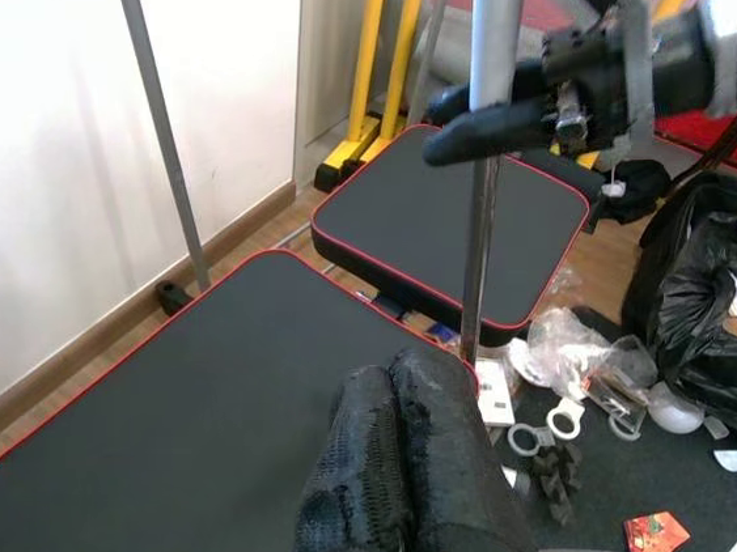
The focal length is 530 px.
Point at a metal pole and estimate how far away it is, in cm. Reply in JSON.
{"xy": [130, 0], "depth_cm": 59.9}
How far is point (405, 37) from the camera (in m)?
1.227
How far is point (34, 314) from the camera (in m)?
0.825
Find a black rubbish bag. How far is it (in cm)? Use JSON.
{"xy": [718, 369], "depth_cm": 97.6}
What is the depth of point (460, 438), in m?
0.069
